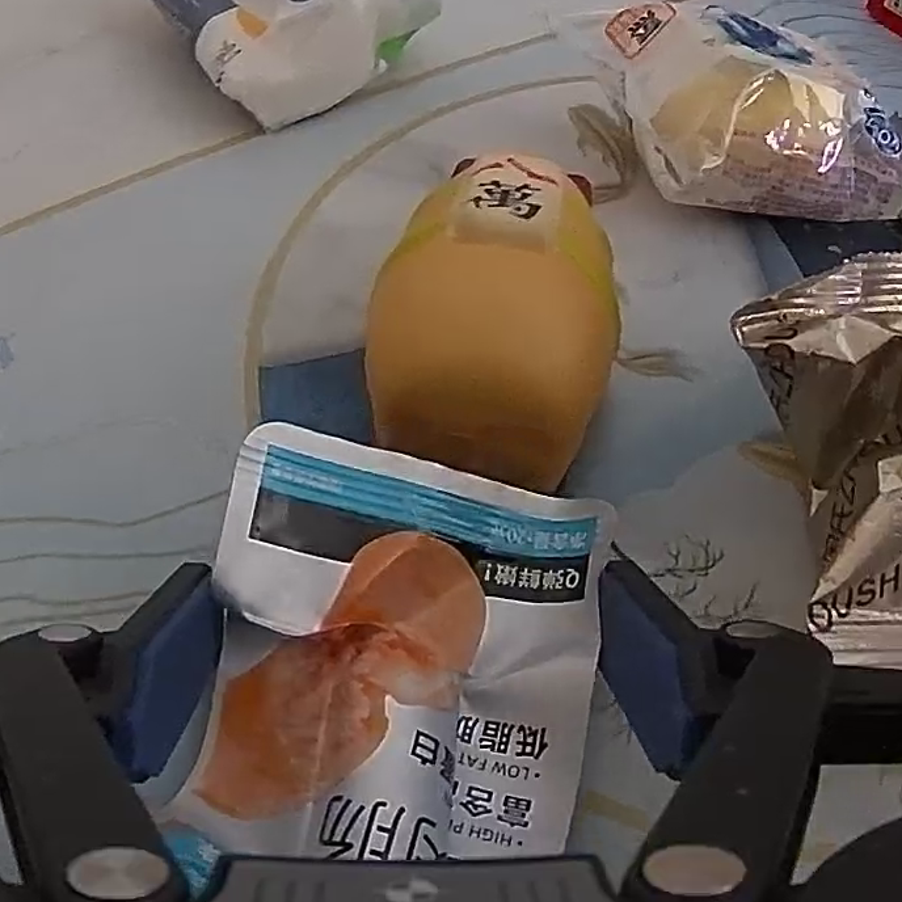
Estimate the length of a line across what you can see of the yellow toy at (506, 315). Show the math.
Real span ≈ 4.8 cm
Edge pixels: (375, 277), (618, 349)
Span in pixels = √((618 − 375)² + (349 − 277)²) = 253 px
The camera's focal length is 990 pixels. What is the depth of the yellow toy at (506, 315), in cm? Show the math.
Distance from the camera = focal length × real span ÷ span in pixels = 990 × 4.8 ÷ 253 = 18.8 cm
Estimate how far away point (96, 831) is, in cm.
6.4
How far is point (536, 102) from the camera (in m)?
0.300
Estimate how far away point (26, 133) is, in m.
0.281
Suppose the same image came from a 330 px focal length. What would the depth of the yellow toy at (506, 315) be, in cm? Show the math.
Distance from the camera = focal length × real span ÷ span in pixels = 330 × 4.8 ÷ 253 = 6.3 cm
